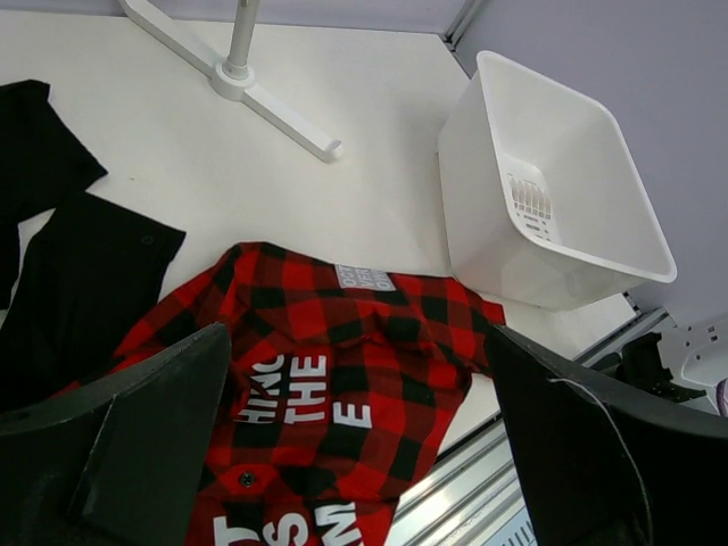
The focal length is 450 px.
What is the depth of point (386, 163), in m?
0.70
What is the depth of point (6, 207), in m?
0.42
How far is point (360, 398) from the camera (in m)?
0.43
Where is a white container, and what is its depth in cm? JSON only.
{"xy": [552, 224], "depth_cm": 76.1}
